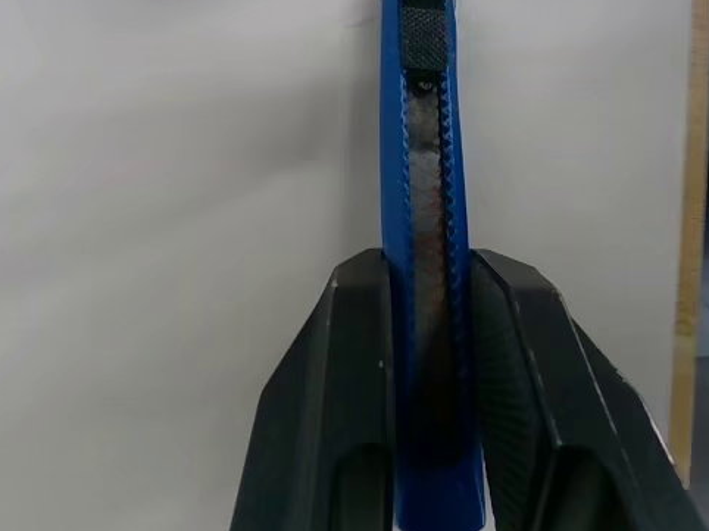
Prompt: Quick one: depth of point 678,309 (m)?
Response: 0.124 meters.

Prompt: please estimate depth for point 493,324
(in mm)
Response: 78 millimeters.

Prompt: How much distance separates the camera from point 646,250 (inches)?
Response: 5.0 inches.

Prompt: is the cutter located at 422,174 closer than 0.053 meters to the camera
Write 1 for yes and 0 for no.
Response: 0

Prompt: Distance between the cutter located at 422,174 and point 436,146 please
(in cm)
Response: 0.6 centimeters.

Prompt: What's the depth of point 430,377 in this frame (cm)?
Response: 8.4 centimeters.

